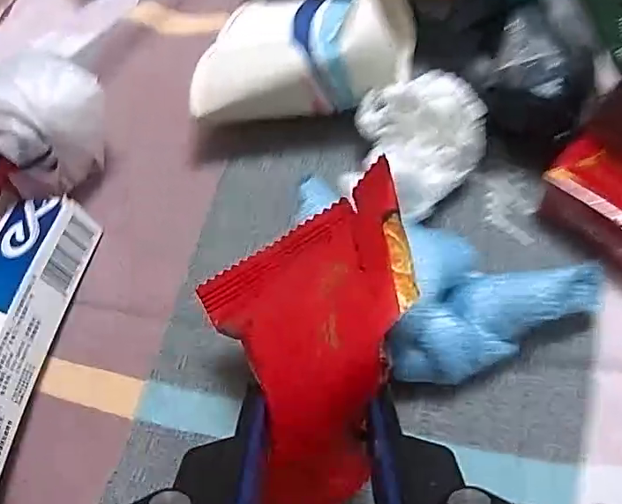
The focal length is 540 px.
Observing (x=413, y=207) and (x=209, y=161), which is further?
(x=209, y=161)

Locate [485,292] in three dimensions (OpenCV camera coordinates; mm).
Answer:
(52, 12, 156)

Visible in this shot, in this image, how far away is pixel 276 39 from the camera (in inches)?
9.01

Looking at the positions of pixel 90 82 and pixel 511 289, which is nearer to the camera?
pixel 511 289

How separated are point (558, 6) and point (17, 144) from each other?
0.215 meters

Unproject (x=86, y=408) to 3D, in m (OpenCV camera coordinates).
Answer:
(-0.084, 0.057, 0.183)

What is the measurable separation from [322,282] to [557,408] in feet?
0.320

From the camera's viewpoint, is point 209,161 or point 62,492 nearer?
point 62,492

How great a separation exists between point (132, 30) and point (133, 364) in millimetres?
197

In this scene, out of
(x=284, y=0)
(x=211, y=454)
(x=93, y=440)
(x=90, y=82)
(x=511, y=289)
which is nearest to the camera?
(x=211, y=454)

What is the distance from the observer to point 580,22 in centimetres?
16.4

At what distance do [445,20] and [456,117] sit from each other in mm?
49

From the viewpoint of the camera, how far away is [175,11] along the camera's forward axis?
0.961 feet

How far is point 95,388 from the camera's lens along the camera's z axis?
0.187 meters

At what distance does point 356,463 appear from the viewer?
0.374 feet

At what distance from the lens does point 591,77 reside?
0.171 m

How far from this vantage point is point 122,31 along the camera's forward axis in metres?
0.281

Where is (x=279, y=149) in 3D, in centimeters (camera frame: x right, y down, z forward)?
(-1.4, -4.4, 23.0)

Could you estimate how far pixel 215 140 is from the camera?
239 millimetres

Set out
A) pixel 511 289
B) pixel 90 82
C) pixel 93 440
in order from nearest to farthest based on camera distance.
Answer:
pixel 511 289
pixel 93 440
pixel 90 82

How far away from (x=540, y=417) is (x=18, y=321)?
188 mm

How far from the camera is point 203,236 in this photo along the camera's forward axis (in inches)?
8.41

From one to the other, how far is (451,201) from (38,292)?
164 millimetres
